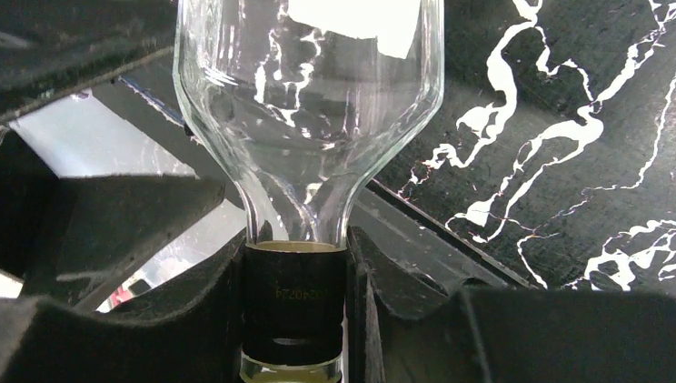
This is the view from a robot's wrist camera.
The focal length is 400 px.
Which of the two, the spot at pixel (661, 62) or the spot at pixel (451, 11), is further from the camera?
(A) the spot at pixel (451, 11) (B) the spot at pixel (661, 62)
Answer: (A)
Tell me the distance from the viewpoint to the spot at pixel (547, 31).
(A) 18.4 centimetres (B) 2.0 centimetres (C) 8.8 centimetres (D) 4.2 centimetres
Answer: (A)
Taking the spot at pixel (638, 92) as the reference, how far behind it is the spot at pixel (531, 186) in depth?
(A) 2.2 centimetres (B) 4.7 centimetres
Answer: (B)
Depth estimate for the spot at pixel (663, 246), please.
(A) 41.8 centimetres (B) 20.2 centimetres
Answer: (B)
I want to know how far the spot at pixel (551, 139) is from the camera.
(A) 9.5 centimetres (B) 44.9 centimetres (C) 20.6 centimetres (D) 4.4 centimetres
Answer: (C)
